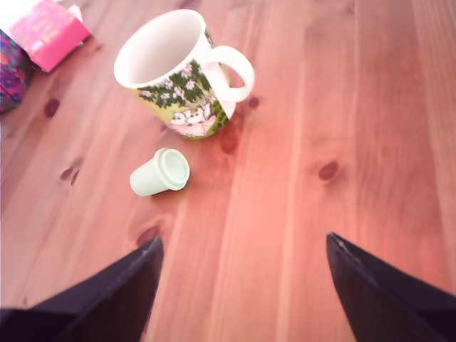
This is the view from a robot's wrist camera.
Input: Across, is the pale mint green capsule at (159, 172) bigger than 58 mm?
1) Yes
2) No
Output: 2) No
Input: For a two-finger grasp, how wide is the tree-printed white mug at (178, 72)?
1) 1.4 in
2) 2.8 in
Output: 2) 2.8 in
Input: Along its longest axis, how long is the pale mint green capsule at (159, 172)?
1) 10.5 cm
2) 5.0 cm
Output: 2) 5.0 cm
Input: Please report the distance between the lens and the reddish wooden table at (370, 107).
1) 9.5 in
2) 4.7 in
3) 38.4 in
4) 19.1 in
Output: 1) 9.5 in
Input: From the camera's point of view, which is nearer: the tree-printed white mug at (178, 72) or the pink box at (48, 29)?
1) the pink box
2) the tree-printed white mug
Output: 2) the tree-printed white mug
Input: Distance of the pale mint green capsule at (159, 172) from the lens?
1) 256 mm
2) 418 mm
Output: 1) 256 mm
